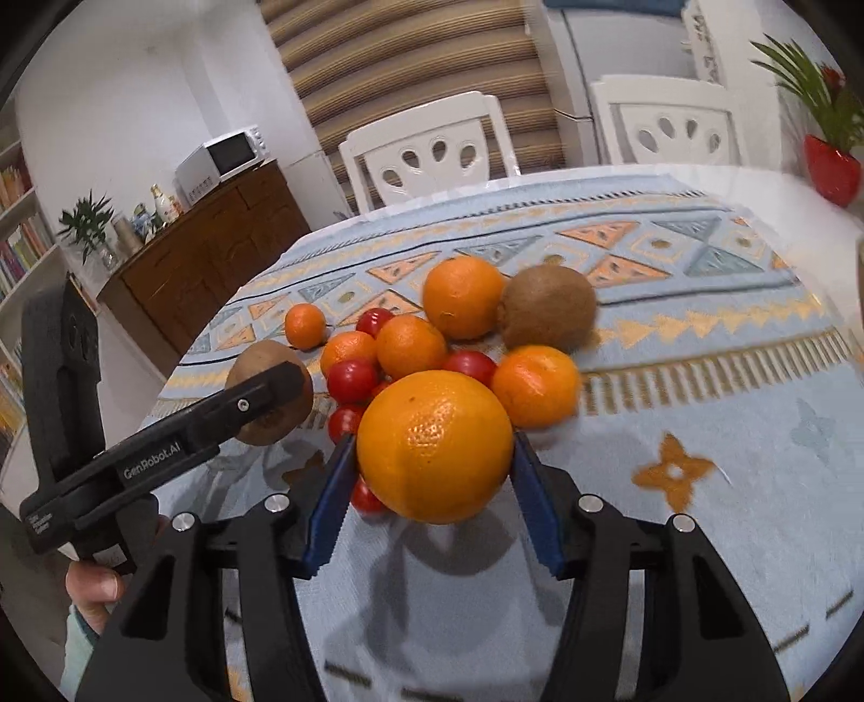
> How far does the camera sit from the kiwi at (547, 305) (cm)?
16.3
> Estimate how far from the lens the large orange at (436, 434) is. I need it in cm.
9.6
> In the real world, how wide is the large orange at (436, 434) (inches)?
2.0
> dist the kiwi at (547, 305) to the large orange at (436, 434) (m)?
0.101
